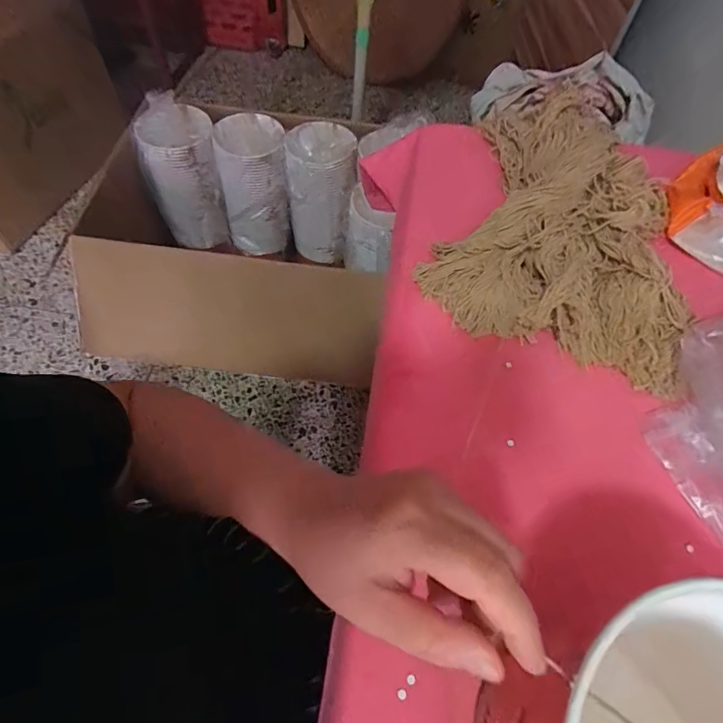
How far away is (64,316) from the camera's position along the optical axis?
4.331 ft

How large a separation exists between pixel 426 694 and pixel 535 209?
40.3cm

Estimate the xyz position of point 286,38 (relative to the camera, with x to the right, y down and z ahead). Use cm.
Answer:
(-35.3, -153.3, 217.3)

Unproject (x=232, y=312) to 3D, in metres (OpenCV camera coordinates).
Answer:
(-0.208, -0.079, 0.739)

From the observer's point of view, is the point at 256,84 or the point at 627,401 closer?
the point at 627,401

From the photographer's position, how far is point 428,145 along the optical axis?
595 millimetres

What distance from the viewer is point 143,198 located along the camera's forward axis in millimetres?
1167

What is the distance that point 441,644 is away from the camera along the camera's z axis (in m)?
0.18

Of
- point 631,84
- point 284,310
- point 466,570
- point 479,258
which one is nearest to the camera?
point 466,570

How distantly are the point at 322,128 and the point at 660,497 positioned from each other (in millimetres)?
1042

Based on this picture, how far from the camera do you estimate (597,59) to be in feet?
3.29

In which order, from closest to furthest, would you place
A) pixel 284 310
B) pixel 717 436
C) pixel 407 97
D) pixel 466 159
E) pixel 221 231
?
1. pixel 717 436
2. pixel 466 159
3. pixel 284 310
4. pixel 221 231
5. pixel 407 97

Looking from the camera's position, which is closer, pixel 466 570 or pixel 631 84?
pixel 466 570

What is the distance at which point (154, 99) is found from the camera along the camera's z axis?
38.53 inches

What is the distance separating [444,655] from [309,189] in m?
1.06

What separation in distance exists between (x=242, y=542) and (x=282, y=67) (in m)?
2.27

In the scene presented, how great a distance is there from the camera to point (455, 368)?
1.325 feet

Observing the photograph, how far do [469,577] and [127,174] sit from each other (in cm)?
123.0

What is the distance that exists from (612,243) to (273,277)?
0.47m

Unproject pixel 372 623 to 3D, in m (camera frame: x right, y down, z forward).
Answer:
(0.005, 0.112, 0.196)

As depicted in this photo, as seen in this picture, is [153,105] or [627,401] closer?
[627,401]

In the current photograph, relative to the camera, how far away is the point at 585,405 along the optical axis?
38.6 centimetres

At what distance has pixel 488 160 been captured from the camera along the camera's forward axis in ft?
1.92
